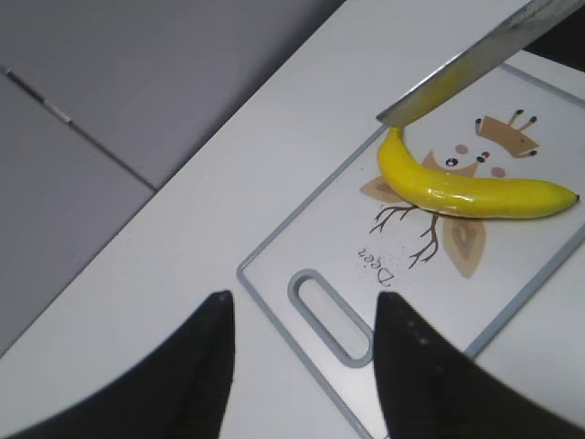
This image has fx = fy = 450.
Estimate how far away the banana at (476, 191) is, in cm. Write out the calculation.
Physical size ≈ 16.1 cm
Edges: (377, 156), (545, 216)
Apparent size = √((545 − 377)² + (216 − 156)²) = 178 px
Distance from the camera = focal length × physical size / apparent size = 450 × 16.1 / 178 = 40.7 cm
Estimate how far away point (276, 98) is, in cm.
59.6
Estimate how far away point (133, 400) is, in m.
0.071
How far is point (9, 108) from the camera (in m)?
0.432
